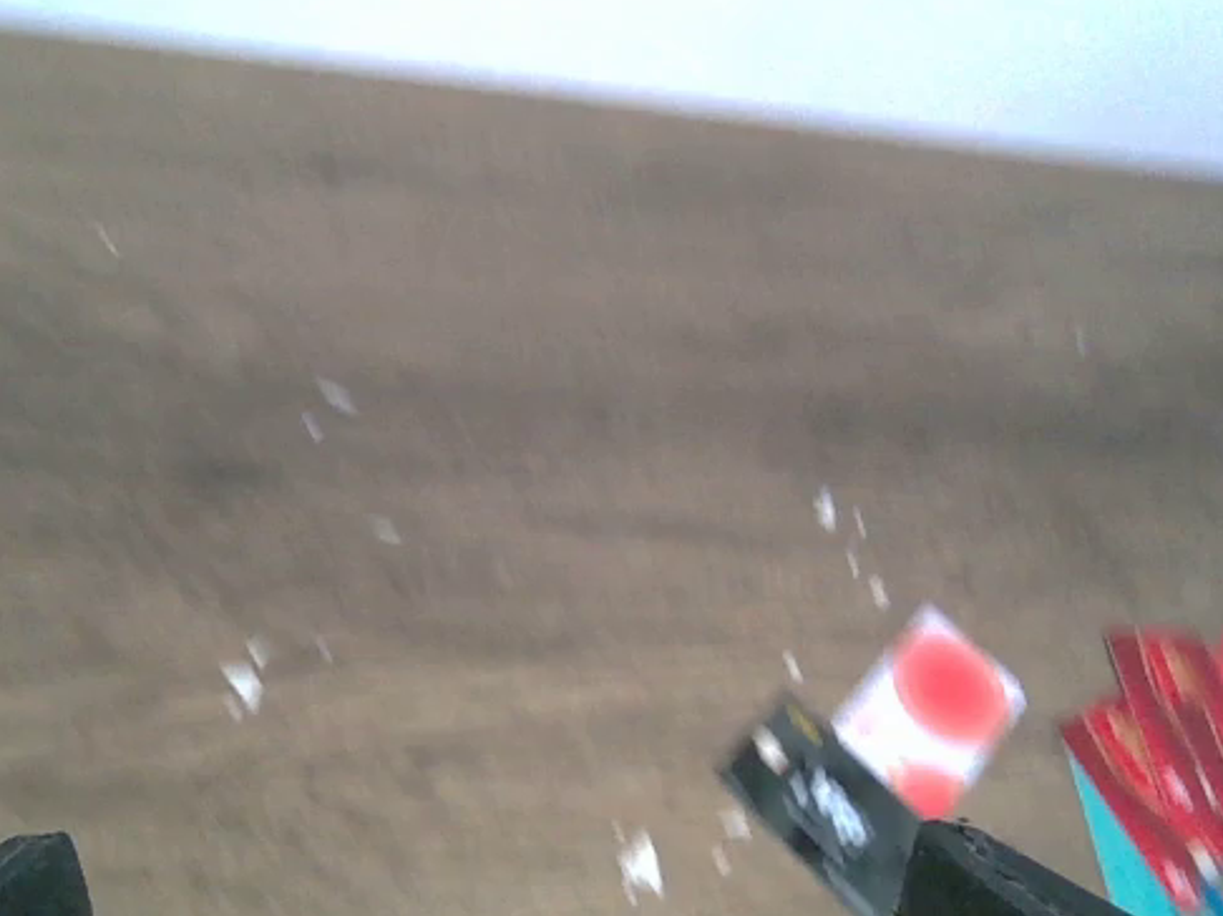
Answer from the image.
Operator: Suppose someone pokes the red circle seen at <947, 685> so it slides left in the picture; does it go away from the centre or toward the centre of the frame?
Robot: toward the centre
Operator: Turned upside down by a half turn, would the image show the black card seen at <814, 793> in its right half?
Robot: no
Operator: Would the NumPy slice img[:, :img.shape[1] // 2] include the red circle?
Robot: no
